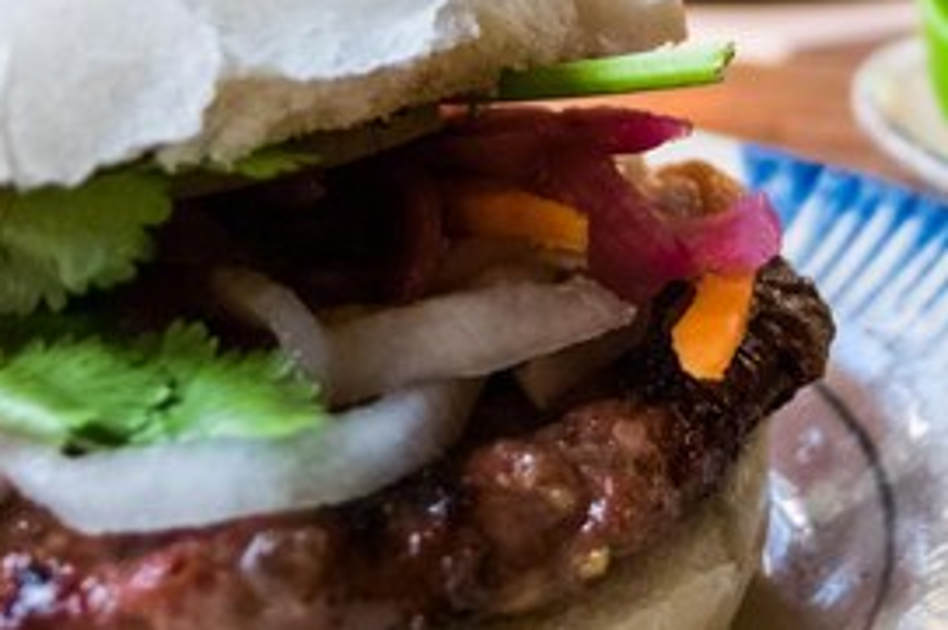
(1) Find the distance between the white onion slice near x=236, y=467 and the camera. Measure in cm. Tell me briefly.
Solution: Roughly 20.0 cm.
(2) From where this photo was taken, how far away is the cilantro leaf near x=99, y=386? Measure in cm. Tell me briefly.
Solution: 20.1 cm, roughly.
